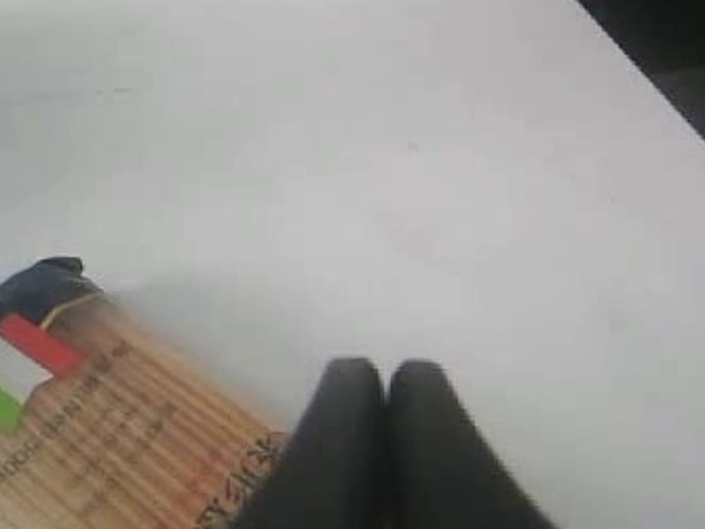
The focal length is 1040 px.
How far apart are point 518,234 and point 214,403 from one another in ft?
0.50

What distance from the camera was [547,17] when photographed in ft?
1.74

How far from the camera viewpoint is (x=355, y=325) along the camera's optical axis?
375mm

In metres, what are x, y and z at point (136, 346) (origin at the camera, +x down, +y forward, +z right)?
(0.025, 0.328, -0.067)

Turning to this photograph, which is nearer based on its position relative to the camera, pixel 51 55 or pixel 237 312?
pixel 237 312

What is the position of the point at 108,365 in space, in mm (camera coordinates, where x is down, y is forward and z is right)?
(30, 323, -74)

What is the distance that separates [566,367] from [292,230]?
120 millimetres

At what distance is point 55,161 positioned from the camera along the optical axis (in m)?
0.45

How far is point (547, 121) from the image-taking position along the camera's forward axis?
46.4 cm

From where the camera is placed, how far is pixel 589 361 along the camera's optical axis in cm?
36.2

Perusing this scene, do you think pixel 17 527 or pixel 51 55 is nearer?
pixel 17 527

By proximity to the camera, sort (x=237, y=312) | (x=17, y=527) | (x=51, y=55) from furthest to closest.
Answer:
(x=51, y=55)
(x=237, y=312)
(x=17, y=527)

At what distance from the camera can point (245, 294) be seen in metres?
0.39

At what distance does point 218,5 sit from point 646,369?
12.11 inches

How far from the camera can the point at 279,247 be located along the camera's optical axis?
40.5cm

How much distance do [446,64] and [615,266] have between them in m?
0.15

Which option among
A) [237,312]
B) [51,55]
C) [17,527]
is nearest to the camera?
[17,527]

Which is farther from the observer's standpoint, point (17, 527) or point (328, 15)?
point (328, 15)

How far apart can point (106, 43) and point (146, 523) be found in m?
0.30

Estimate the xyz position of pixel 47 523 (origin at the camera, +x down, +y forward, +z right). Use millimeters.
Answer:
(69, 291, -82)

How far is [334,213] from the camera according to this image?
1.375 ft

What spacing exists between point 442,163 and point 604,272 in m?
0.09

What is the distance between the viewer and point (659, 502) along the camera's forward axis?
12.70 inches
